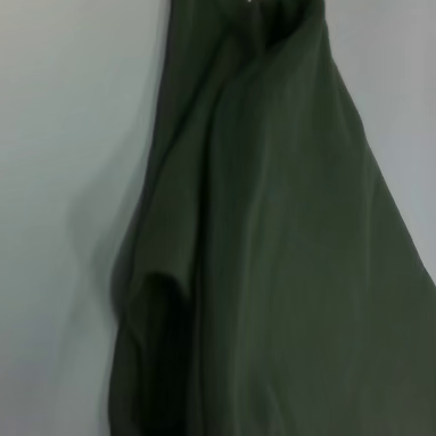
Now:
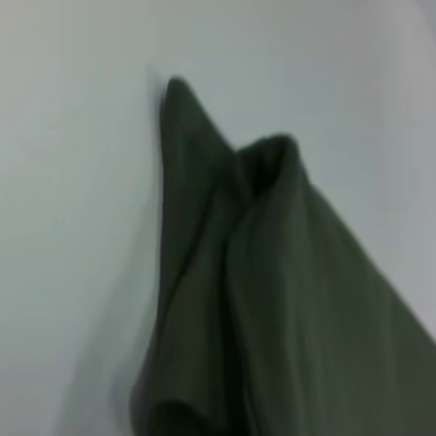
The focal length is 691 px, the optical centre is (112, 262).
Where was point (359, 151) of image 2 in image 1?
[352, 27]
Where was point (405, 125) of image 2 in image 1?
[403, 18]
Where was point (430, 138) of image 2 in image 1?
[424, 41]
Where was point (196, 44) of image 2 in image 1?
out of view
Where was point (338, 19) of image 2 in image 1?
out of view
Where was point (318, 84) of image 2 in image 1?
out of view
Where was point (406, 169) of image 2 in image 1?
[396, 63]
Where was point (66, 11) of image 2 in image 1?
out of view
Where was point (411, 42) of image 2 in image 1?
out of view
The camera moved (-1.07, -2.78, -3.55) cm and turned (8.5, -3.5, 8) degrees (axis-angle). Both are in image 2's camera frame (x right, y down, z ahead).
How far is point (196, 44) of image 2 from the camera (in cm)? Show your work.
Match in image 1: out of view, so can't triangulate
Depth by eye ≈ 33.9 cm
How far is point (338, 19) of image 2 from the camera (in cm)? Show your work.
Match in image 1: out of view, so can't triangulate
Depth by eye ≈ 57.8 cm
